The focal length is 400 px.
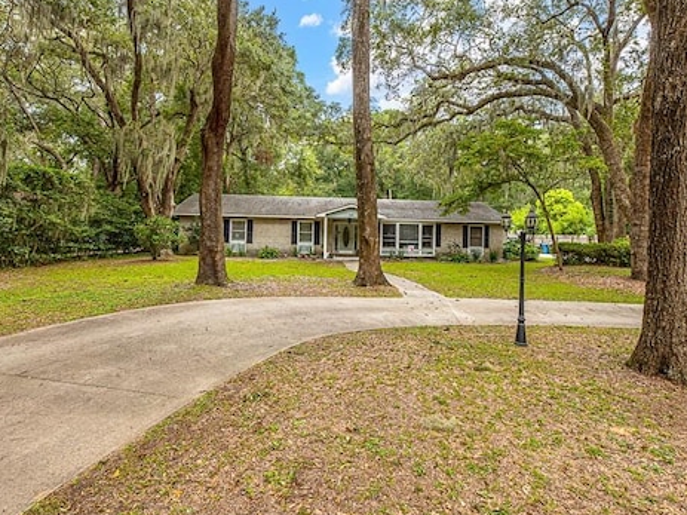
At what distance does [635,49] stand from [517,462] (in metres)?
15.4

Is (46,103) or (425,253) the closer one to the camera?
(46,103)

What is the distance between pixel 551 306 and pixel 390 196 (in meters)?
25.2

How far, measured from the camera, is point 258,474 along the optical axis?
8.63 ft

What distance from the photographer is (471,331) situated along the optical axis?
246 inches

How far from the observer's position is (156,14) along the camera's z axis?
12574 millimetres

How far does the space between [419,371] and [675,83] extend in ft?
13.2

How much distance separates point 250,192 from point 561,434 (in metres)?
25.8

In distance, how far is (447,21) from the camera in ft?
40.9

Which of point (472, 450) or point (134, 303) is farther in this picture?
point (134, 303)

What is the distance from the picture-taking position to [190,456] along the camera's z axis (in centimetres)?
285

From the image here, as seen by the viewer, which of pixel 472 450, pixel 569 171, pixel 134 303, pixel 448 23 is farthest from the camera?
pixel 569 171

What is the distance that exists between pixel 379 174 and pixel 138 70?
20.2 m

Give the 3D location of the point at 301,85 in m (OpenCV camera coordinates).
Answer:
(-2.18, -9.07, 20.60)

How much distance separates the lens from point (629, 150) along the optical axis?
20359mm

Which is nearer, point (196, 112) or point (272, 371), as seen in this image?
point (272, 371)

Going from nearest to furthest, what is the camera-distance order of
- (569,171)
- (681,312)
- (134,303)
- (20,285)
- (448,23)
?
(681,312) < (134,303) < (20,285) < (448,23) < (569,171)

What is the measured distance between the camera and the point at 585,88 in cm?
1290

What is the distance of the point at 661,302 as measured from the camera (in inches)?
171

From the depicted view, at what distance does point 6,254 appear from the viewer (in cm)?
1290

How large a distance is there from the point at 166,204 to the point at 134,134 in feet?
13.2

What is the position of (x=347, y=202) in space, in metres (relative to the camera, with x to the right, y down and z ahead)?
(0.23, -2.99, 21.33)

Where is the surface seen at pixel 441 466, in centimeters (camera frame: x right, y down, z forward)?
(64, 136, 272)
